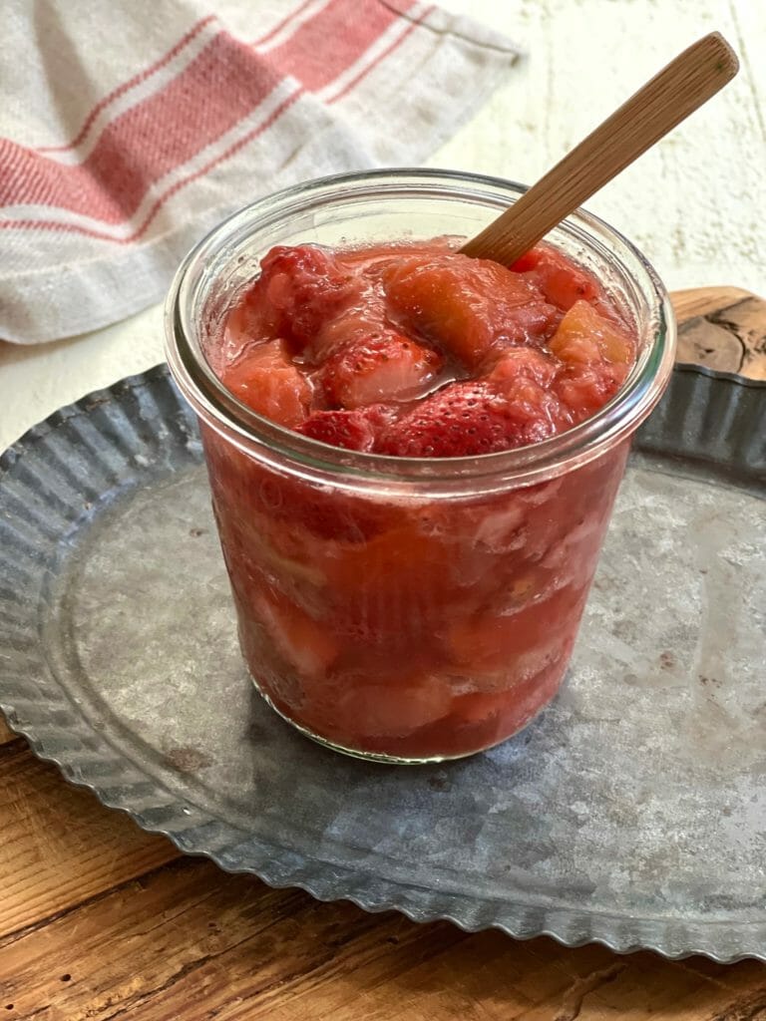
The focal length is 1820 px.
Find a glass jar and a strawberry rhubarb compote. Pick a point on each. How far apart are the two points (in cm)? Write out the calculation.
Glass jar: pixel (408, 534), depth: about 38.2 cm
Strawberry rhubarb compote: pixel (405, 558), depth: about 38.6 cm
Offset across the image: about 0.5 cm
Depth offset = 38.6 - 38.2 = 0.4 cm
Straight-line distance = sqrt(offset across the image^2 + depth offset^2) = sqrt(0.5^2 + 0.4^2) = 0.6 cm
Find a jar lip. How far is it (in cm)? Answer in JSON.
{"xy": [394, 466], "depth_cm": 37.1}
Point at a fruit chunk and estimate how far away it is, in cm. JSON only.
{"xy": [471, 423], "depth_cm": 38.2}
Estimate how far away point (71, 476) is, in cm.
52.1
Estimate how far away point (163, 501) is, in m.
0.521
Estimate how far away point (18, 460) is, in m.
0.516
